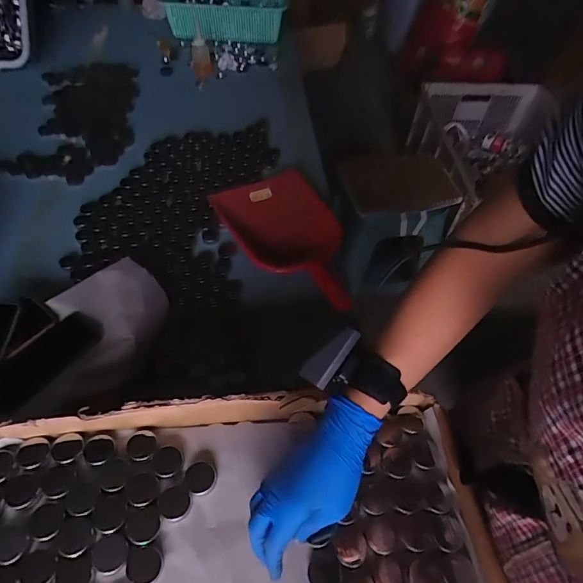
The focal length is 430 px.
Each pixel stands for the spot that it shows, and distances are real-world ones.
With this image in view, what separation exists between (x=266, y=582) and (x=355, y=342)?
0.25 meters

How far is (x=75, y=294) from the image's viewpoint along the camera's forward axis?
73.3 cm

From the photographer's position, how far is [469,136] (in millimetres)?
1994

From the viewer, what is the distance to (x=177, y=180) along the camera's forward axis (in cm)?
103.6

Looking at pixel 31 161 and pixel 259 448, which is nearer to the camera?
pixel 259 448

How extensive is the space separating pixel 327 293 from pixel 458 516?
45.7 centimetres

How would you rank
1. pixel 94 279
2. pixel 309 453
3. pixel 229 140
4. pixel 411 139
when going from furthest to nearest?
pixel 411 139
pixel 229 140
pixel 94 279
pixel 309 453

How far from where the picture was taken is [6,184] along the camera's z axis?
988 millimetres

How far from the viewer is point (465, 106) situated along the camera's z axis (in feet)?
6.66

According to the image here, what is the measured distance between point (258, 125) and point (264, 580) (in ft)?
3.45

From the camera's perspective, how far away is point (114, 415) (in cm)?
48.3

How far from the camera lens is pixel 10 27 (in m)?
1.47

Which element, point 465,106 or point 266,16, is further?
point 465,106

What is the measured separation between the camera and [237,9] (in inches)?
56.83

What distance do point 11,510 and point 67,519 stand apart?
0.06 meters

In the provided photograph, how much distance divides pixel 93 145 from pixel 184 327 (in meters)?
0.72

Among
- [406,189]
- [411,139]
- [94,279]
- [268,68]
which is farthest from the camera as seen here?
[411,139]

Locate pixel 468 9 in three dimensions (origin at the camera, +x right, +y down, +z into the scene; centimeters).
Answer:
(95.4, -152.5, 230.6)

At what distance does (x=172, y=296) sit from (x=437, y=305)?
1.713ft

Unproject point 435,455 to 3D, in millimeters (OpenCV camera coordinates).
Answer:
(166, 189, 492)

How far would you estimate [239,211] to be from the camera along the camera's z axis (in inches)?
35.99

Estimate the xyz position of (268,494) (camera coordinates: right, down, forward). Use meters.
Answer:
(-0.022, 0.192, 0.405)

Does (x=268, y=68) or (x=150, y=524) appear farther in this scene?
(x=268, y=68)
